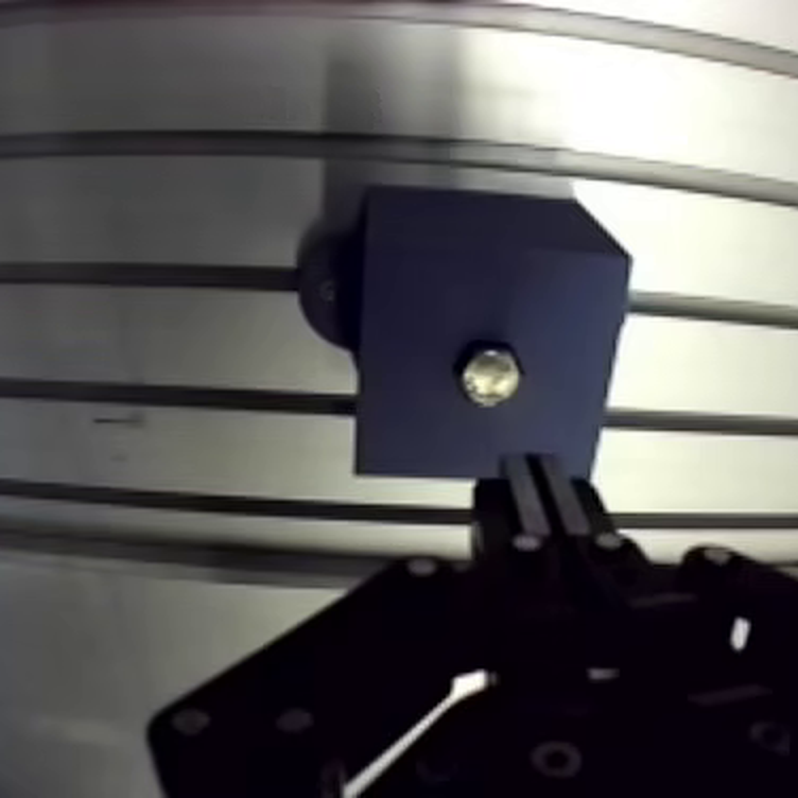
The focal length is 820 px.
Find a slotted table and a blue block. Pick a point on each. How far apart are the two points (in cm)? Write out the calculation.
Slotted table: pixel (128, 88), depth ≈ 25.6 cm
Blue block: pixel (425, 319), depth ≈ 22.4 cm
Gap across the image ≈ 13.2 cm
Depth gap = 25.6 - 22.4 = 3.2 cm
Total distance = √(gap across the image² + depth gap²) = √(13.2² + 3.2²) = 13.6 cm
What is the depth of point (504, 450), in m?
0.243
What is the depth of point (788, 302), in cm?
29.5
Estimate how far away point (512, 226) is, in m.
0.236
